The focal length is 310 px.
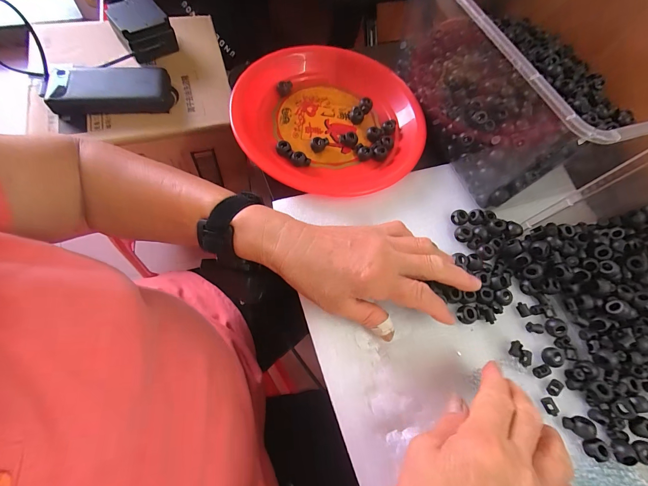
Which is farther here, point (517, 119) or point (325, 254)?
point (517, 119)

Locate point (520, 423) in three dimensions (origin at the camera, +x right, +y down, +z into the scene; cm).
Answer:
(12.9, 11.8, 20.0)

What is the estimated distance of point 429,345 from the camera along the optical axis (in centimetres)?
28.6

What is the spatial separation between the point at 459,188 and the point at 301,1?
0.610 m

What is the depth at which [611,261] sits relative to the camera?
0.996ft

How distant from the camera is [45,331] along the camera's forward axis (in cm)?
17.4

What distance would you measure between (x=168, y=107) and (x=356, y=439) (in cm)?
49.3

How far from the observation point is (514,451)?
184 millimetres

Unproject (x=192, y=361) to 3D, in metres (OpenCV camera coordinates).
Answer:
(-0.118, 0.106, 0.275)

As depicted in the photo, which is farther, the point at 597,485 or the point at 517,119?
the point at 517,119

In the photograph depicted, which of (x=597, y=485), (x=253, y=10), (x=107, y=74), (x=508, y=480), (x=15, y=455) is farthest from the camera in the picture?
(x=253, y=10)

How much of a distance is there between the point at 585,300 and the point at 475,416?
194 mm

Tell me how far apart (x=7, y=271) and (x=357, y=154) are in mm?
321

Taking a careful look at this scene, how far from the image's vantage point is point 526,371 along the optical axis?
28.3 cm

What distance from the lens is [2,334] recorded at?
0.516 feet

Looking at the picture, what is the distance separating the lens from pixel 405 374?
0.902 ft

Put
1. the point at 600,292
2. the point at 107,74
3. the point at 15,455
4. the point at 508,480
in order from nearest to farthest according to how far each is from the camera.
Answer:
the point at 15,455 → the point at 508,480 → the point at 600,292 → the point at 107,74

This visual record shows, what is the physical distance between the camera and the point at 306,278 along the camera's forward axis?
0.248 m

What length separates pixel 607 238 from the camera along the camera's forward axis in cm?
32.6

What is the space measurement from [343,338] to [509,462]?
0.469 feet

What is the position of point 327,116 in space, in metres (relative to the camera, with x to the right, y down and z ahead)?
(0.005, -0.164, 0.393)

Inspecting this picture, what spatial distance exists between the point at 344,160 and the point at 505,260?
0.209 m
